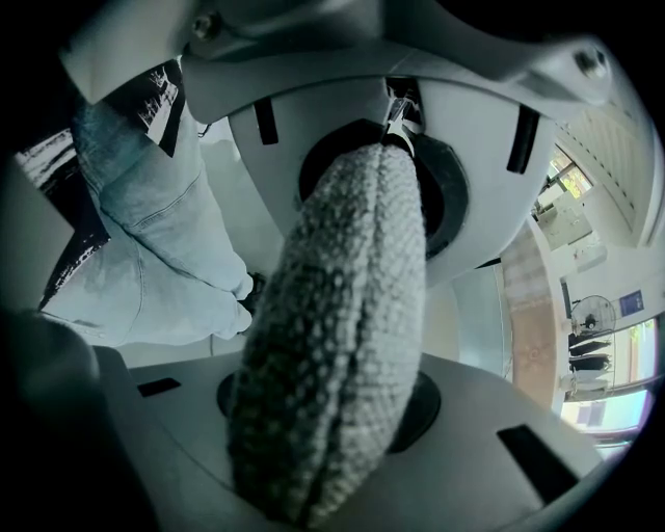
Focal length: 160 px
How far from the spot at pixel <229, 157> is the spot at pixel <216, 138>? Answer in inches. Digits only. 11.7
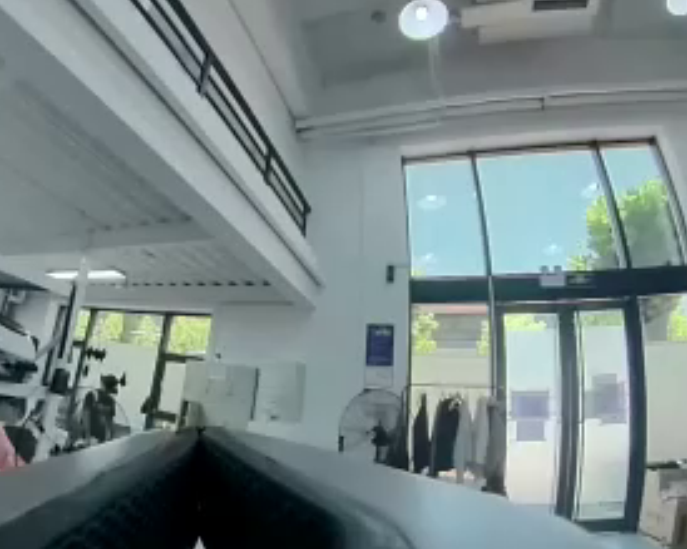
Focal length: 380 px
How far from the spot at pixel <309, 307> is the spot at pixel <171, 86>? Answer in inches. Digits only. 127.1
